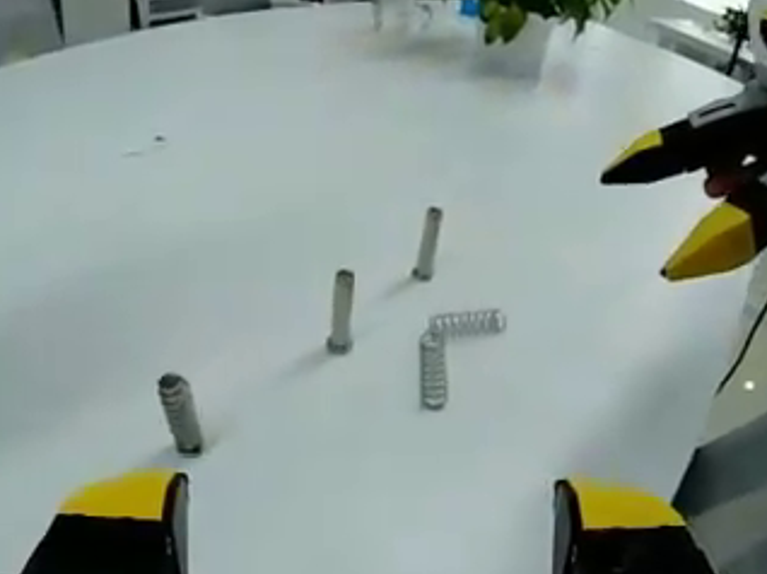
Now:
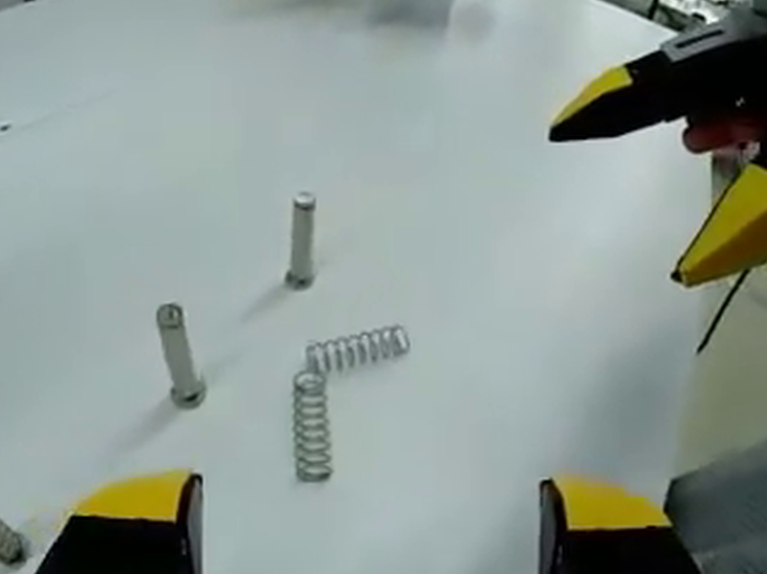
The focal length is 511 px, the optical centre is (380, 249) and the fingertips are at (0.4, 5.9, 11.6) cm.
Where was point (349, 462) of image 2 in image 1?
[456, 405]
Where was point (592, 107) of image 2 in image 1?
[632, 160]
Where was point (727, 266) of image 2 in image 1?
[697, 268]
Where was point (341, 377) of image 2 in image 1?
[454, 342]
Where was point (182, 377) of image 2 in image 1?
[339, 330]
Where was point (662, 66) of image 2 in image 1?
[686, 131]
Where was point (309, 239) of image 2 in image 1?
[434, 244]
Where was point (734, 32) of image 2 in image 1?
[742, 104]
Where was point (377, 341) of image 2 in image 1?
[482, 319]
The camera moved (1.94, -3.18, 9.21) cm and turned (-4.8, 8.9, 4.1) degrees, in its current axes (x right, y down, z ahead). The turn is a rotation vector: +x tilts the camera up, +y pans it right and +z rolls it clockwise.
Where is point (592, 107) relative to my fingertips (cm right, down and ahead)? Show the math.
In image 1: (632, 160)
Lens distortion: too large to triangulate
Depth by eye ≈ 20.7 cm
Right of the camera ≈ 9.4 cm
Down from the camera ≈ -6.3 cm
Offset = (right, down, depth) - fingertips = (9.4, -6.3, 20.7) - (0.4, 5.9, 11.6) = (9.0, -12.2, 9.1) cm
If I closed now, would that point be between the fingertips? no
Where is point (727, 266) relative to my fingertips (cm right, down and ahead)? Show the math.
In image 1: (697, 268)
Lens distortion: too large to triangulate
Depth by eye ≈ 13.3 cm
Right of the camera ≈ 10.8 cm
Down from the camera ≈ 0.5 cm
Offset = (right, down, depth) - fingertips = (10.8, 0.5, 13.3) - (0.4, 5.9, 11.6) = (10.4, -5.4, 1.7) cm
If I closed now, would that point be between the fingertips? no
